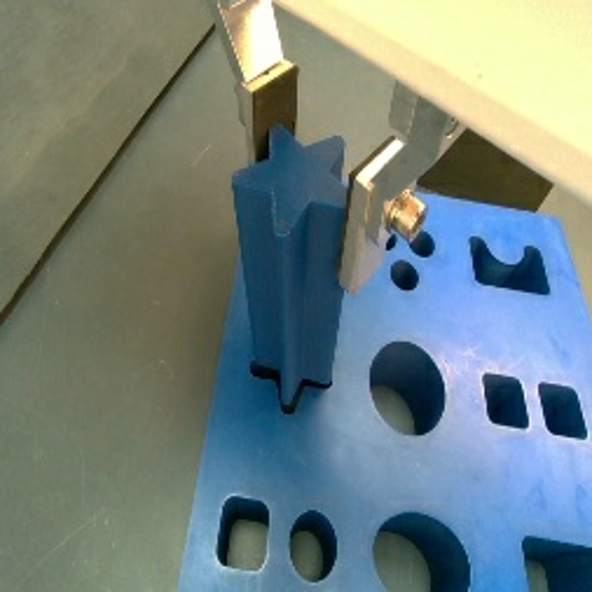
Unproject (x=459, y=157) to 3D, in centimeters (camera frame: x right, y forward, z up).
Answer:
(14.2, 32.0, 9.0)

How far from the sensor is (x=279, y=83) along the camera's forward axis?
0.13 meters

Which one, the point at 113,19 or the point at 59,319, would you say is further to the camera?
the point at 113,19

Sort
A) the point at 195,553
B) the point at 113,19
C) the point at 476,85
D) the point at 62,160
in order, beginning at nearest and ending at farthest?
the point at 476,85
the point at 195,553
the point at 62,160
the point at 113,19

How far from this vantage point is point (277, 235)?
116 mm

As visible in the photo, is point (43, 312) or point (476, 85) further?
point (43, 312)

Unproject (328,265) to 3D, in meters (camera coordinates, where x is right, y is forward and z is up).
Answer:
(0.012, 0.136, 0.008)

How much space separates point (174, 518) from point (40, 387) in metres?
0.12

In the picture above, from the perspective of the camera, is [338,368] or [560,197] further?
[560,197]

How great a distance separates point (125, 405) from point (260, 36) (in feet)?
0.65

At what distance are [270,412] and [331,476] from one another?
0.130 feet

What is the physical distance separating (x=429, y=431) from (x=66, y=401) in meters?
0.23

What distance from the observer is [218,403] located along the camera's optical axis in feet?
0.64

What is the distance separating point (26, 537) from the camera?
0.21 meters

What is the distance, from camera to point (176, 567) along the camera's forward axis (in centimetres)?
20.5

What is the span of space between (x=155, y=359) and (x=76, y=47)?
0.22 metres

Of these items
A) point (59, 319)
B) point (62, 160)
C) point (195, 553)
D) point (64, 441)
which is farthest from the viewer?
point (62, 160)

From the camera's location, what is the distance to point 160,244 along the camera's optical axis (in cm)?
30.0

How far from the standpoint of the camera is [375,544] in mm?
217

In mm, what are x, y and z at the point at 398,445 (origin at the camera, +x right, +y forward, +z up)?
(54, 193, -59)

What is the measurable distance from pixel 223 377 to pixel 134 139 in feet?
0.79

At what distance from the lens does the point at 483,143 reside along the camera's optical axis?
0.30 m

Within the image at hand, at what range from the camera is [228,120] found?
371 mm
